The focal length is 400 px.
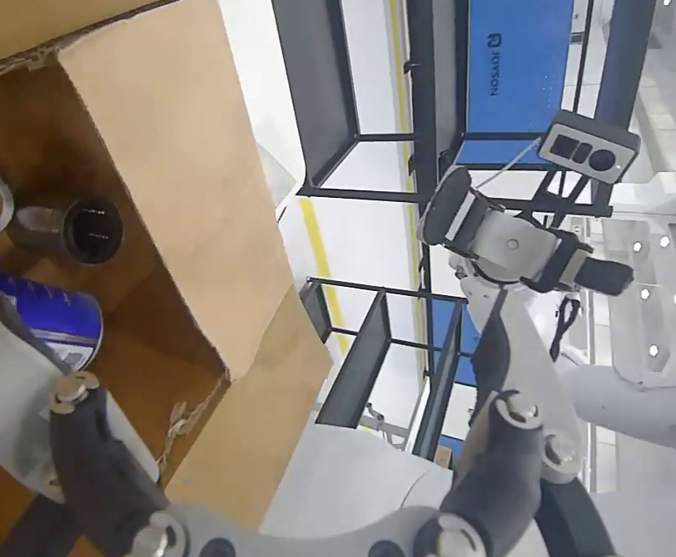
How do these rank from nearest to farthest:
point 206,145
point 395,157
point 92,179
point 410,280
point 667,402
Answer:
point 206,145 < point 92,179 < point 667,402 < point 395,157 < point 410,280

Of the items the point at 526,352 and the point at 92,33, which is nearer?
the point at 526,352

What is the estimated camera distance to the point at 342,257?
244.9 cm

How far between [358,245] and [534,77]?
1.550 m

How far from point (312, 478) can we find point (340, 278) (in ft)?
6.469

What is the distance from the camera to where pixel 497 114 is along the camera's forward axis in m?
2.840

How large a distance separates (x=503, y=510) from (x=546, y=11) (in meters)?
3.008

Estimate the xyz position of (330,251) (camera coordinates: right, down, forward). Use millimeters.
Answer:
(-47, -155, 2303)

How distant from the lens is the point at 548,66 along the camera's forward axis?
8.268ft

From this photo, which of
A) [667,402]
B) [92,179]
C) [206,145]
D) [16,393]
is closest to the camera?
[16,393]

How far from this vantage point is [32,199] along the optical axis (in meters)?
0.268

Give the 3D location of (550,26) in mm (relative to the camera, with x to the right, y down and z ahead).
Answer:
(1258, -1490, 2370)

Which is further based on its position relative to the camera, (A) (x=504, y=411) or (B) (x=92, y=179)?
(B) (x=92, y=179)

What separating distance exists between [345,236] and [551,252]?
7.032 ft

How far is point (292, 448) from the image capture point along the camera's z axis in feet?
1.256

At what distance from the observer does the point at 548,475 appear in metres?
0.081

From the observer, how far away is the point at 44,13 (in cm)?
12.7

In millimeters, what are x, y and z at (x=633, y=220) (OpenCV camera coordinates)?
(3326, -652, 4633)

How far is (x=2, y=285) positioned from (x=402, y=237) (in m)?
3.232

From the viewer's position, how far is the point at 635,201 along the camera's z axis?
4.493 m

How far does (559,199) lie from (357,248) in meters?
2.261

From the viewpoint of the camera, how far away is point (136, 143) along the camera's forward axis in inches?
7.28

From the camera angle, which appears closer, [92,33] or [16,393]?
[16,393]
